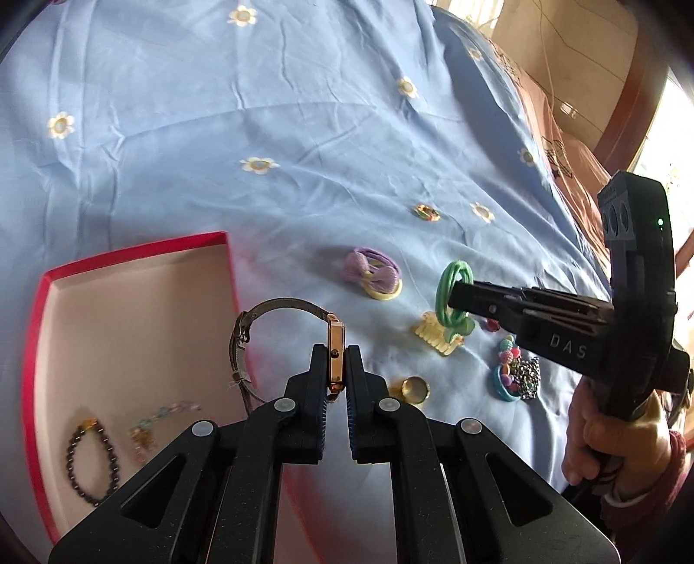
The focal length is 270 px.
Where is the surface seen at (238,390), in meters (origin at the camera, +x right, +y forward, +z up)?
(-0.066, 0.165, -0.072)

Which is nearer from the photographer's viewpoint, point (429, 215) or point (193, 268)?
point (193, 268)

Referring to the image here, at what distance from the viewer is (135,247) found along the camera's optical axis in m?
0.186

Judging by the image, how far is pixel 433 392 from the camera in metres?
0.189

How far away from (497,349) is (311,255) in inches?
7.90

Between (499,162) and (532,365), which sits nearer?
(532,365)

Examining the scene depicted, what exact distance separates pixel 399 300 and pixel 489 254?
0.504 ft

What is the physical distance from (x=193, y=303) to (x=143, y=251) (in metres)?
0.070

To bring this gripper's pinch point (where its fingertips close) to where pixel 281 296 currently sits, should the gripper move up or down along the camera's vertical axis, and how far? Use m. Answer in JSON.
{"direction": "up", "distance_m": 0.026}

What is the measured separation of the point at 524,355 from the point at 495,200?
353 mm

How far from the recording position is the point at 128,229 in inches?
8.39

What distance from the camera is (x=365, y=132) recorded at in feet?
1.241

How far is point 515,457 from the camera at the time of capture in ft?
0.164

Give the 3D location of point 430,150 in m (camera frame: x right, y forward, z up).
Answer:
(0.176, 0.425, 0.249)

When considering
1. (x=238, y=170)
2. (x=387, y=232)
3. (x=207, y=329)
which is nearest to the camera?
(x=207, y=329)

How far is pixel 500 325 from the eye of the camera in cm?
13.6

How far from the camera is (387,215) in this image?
0.962 ft

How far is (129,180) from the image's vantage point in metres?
0.254

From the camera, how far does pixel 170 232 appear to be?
0.722 ft

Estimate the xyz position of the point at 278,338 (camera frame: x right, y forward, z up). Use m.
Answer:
(-0.042, 0.197, -0.040)

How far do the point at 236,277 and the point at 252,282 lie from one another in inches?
0.62

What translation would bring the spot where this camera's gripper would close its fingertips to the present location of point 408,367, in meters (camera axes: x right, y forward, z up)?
(0.059, 0.070, -0.030)

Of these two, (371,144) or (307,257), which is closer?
(307,257)

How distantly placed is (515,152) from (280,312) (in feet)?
1.964

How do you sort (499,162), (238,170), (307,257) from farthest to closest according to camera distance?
(499,162)
(238,170)
(307,257)

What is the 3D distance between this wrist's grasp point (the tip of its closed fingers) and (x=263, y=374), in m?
0.075

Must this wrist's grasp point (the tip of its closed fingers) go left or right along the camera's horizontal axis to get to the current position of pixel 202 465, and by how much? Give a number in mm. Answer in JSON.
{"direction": "left", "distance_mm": 34}
